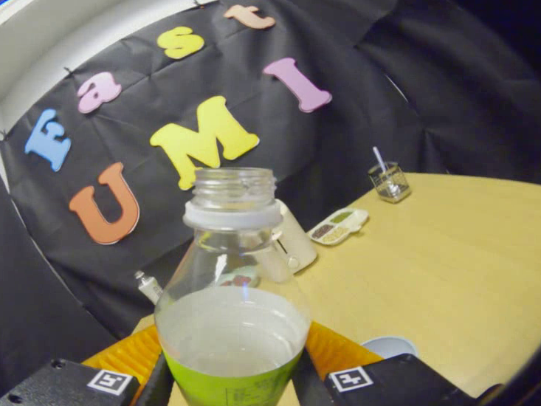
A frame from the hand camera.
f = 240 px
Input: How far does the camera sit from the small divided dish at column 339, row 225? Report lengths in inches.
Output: Close to 25.7 in.
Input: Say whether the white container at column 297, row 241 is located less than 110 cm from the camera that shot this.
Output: Yep.
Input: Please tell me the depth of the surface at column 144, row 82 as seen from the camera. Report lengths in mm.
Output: 793 mm, roughly.
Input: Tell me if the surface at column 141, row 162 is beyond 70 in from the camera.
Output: Nope.
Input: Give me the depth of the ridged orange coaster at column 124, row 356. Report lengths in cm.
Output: It's about 6.8 cm away.
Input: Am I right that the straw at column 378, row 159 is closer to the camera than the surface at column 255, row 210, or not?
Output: Nope.
